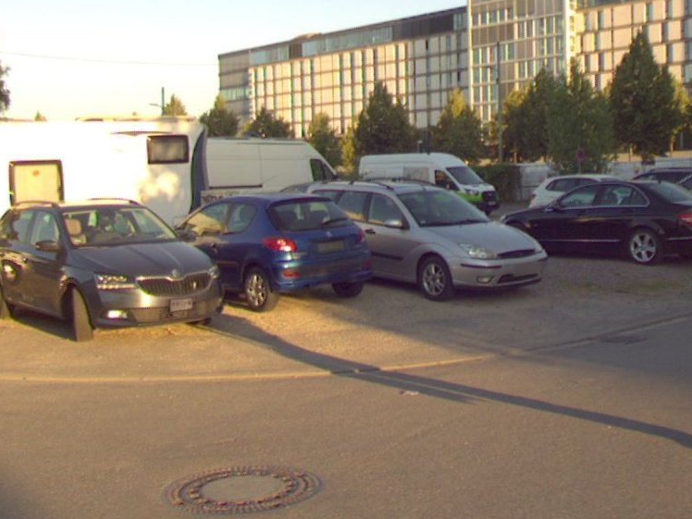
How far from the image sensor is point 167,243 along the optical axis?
10.7 metres

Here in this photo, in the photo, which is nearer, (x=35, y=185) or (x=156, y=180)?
(x=35, y=185)

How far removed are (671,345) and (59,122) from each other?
32.5ft

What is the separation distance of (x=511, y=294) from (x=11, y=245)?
6.46 metres

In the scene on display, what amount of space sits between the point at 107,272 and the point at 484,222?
546 centimetres

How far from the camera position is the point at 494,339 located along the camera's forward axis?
9.53 metres

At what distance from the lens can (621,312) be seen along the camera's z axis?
10936 mm

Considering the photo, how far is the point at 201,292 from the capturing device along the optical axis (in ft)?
33.7

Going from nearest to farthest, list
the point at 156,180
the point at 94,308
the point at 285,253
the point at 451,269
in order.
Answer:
the point at 94,308 < the point at 285,253 < the point at 451,269 < the point at 156,180

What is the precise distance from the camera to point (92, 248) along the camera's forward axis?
10123 mm

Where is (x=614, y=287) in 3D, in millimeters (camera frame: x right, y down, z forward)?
(3816, 382, 12998)

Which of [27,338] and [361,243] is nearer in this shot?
[27,338]

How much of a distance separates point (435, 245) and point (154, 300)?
4252mm

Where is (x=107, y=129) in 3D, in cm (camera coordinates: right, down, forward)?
(-390, -207, 1518)

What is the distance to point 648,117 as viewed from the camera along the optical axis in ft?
232

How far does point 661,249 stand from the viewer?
15.2 m

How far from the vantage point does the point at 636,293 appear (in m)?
12.5

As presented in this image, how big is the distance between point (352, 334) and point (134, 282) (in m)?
2.35

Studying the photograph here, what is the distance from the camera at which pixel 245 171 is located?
21202 mm

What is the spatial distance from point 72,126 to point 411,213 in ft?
18.8

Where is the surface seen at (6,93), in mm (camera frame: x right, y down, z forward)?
(-17236, -8193, 47115)

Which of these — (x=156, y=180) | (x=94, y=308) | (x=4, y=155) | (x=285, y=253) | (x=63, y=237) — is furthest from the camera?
(x=156, y=180)

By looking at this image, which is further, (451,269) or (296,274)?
(451,269)
